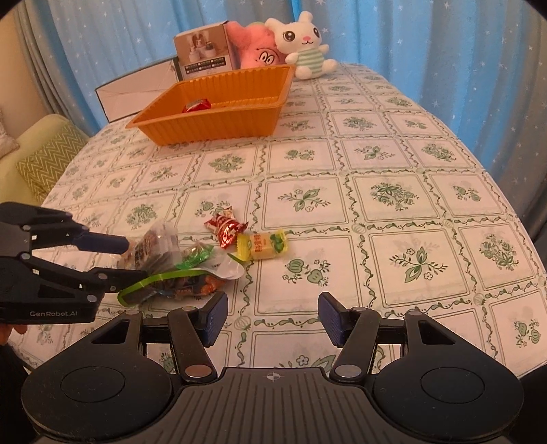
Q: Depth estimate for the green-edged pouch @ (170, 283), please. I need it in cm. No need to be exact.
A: Looks like 20 cm.
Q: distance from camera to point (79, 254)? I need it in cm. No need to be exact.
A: Estimated at 27 cm.
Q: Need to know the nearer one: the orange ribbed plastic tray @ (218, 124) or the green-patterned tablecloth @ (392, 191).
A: The closer one is the green-patterned tablecloth.
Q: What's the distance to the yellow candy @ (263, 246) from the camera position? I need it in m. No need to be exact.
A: The yellow candy @ (263, 246) sits about 0.22 m away.
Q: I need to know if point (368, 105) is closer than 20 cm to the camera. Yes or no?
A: no
